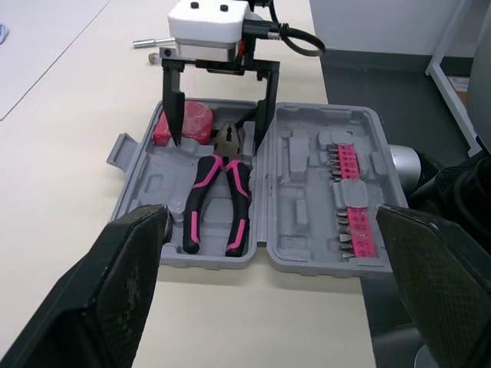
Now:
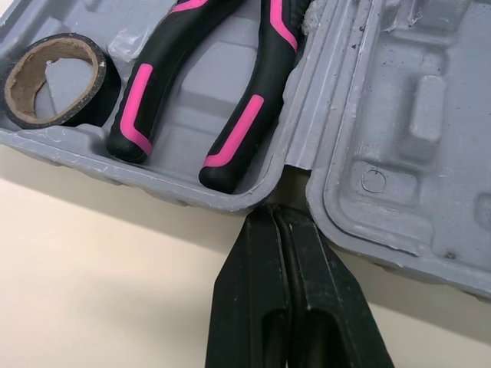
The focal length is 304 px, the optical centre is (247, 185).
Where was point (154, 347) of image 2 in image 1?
[216, 329]
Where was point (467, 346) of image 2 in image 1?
[346, 300]
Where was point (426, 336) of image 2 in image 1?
[331, 300]
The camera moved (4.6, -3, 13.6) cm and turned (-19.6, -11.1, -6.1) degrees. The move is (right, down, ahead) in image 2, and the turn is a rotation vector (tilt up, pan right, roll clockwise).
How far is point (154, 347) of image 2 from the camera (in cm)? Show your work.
Same point in image 1: (216, 329)
Lens distortion: small
With the camera's turn undone = (216, 329) rotated by (19.6, 11.1, 6.1) degrees = (267, 215)
Disparity in y = 215 - 347 = -132 px
Pixels from centre = 215 - 185 = 30 px
Depth = (focal length × move down - pixels from centre × move ahead) / disparity = (304 × (-3) - 30 × 13.6) / (-132) = (-912 - 408) / (-132) = -1320 / (-132) = 10.0 cm
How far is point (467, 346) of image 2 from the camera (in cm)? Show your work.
Same point in image 1: (346, 300)
Lens distortion: small
With the camera's turn undone = (346, 300) rotated by (19.6, 11.1, 6.1) degrees = (399, 208)
Disparity in y = 208 - 346 = -138 px
Pixels from centre = 208 - 185 = 23 px
Depth = (focal length × move down - pixels from centre × move ahead) / disparity = (304 × (-3) - 23 × 13.6) / (-138) = (-912 - 312.8) / (-138) = -1224.8 / (-138) = 8.9 cm
